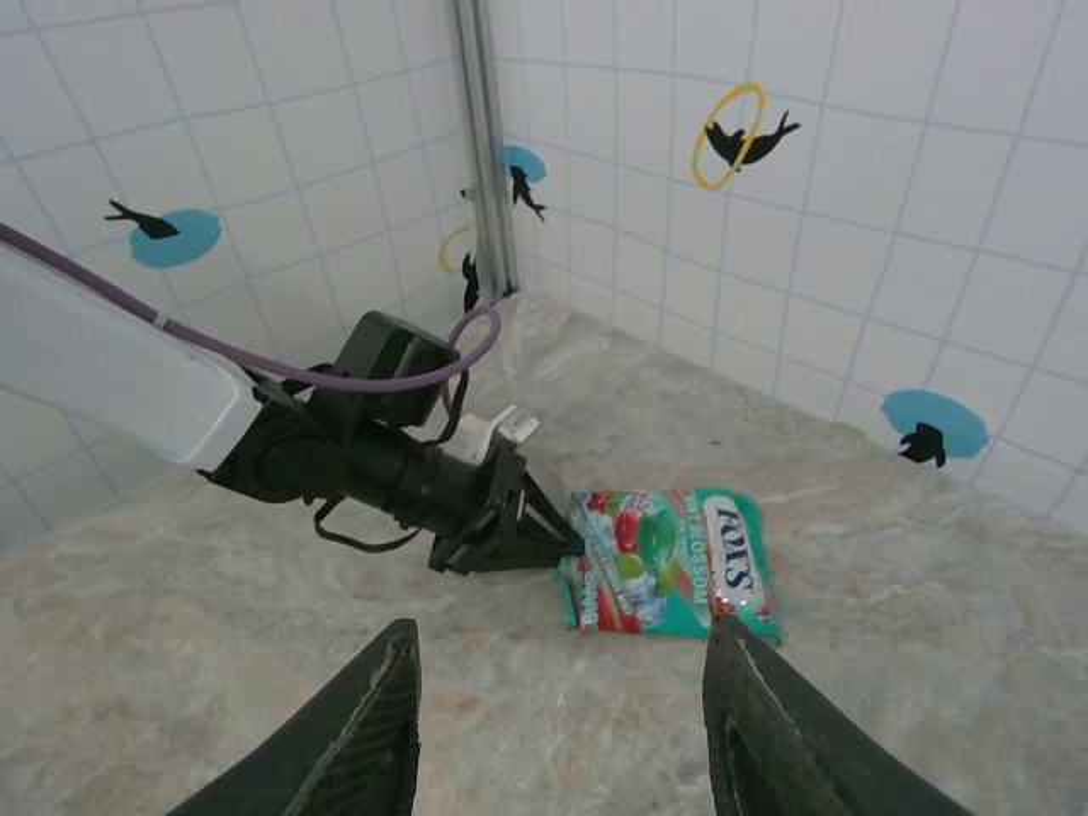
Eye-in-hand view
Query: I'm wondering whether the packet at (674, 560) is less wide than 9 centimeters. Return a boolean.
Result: false
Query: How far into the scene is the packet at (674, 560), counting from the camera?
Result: Maybe 491 millimeters.
